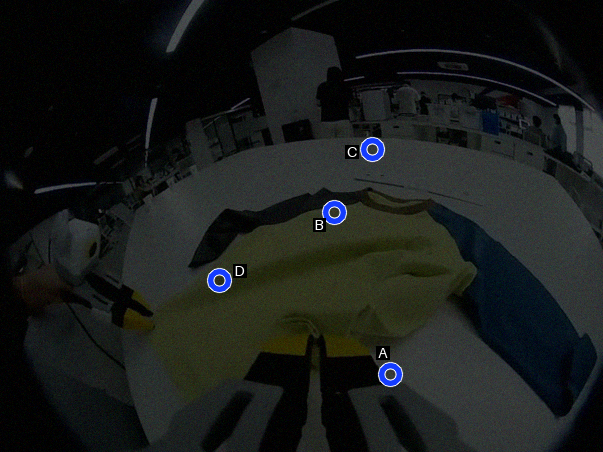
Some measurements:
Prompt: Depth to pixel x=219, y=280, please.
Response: 24.6 centimeters

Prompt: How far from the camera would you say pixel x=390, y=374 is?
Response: 12.0 centimeters

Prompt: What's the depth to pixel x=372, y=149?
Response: 67.8 centimeters

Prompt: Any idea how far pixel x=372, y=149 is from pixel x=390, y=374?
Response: 74.0 centimeters

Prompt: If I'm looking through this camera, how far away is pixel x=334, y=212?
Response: 32.7 centimeters

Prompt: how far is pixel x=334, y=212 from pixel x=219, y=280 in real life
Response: 20.7 centimeters

